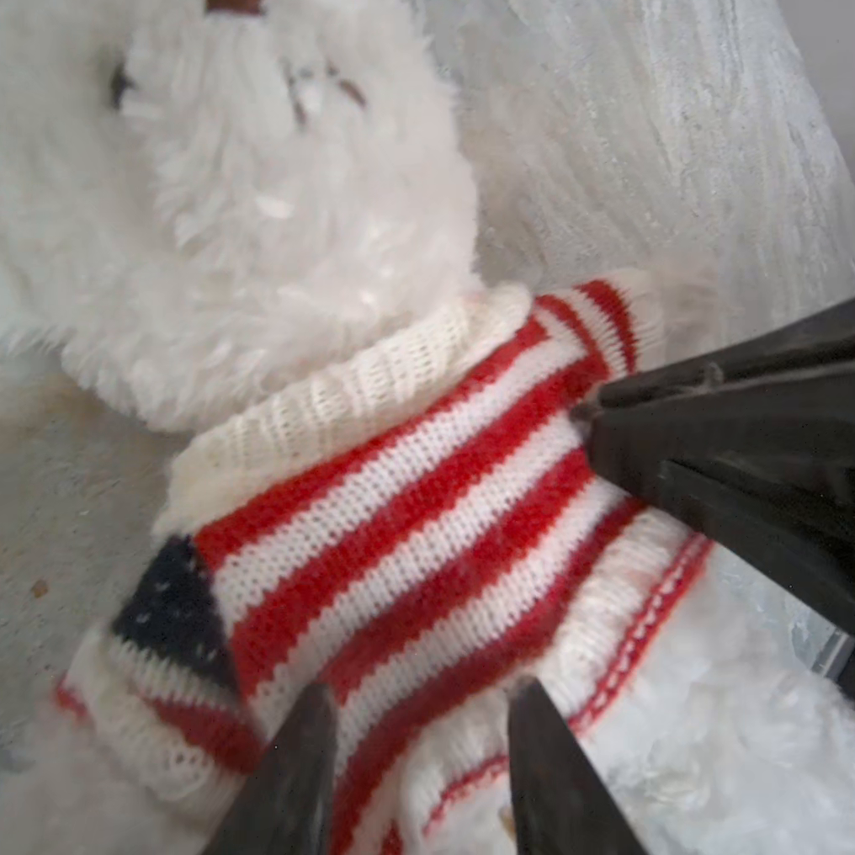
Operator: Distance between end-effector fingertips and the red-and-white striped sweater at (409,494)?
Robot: 0.034m
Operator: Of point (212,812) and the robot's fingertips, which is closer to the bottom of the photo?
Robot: point (212,812)
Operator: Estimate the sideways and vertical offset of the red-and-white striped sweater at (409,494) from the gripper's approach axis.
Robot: left: 0.001m, then up: 0.023m
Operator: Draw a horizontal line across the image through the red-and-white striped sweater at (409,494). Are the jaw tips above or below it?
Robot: below
